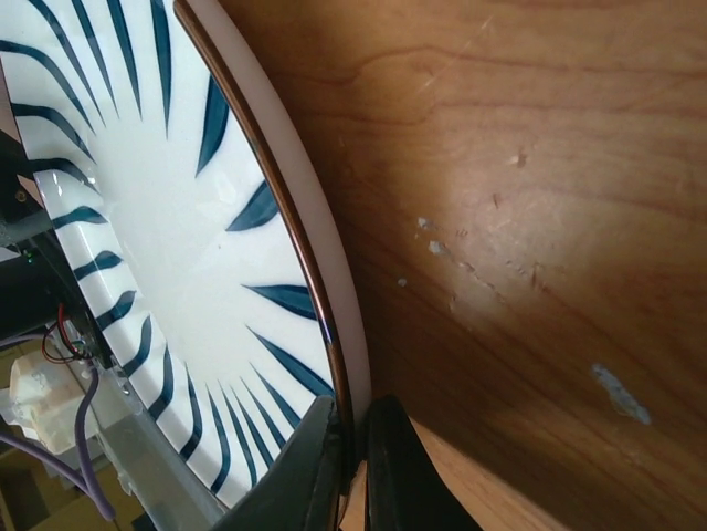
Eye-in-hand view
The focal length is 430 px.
direct distance the point at (101, 91)–the point at (422, 360) (cm) = 13.1
the point at (101, 91) vs the point at (579, 113) nearer = point at (579, 113)
camera-to-point at (513, 258) distance (cm) = 6.6
more distant: the point at (641, 500) or the point at (149, 383) = point at (149, 383)
camera depth of the point at (274, 159) (cm) = 7.1
depth reading for the point at (422, 360) (cm) = 9.0
